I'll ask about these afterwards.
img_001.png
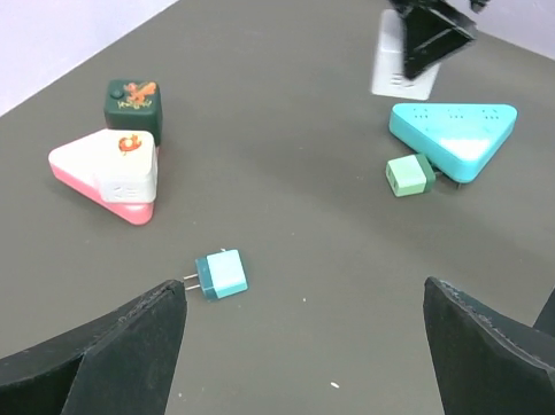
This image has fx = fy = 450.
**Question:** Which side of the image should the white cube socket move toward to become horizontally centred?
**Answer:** Right

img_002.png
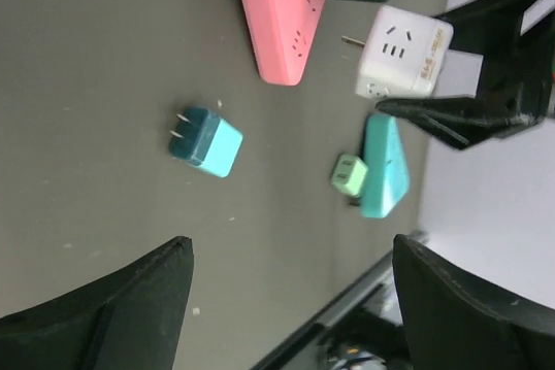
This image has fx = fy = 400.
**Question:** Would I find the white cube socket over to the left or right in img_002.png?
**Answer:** Right

